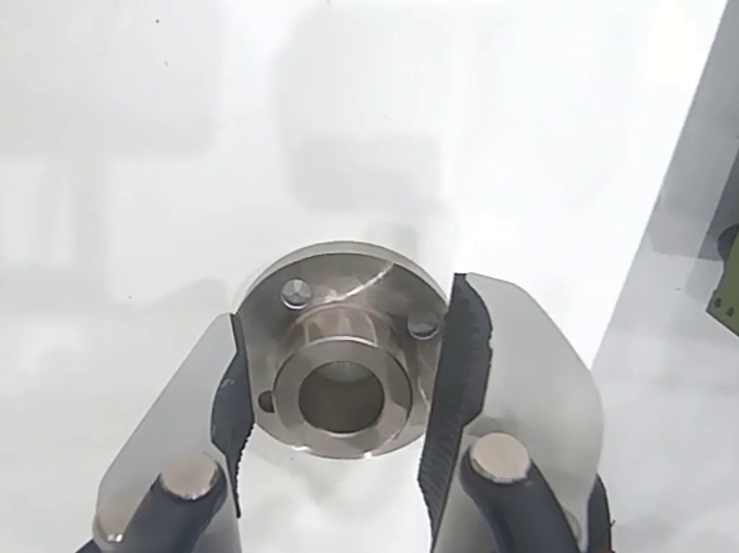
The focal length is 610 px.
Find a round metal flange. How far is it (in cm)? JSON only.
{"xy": [343, 322], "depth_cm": 12.3}
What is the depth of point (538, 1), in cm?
11.5
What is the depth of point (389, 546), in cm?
17.5
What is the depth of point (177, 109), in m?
0.13
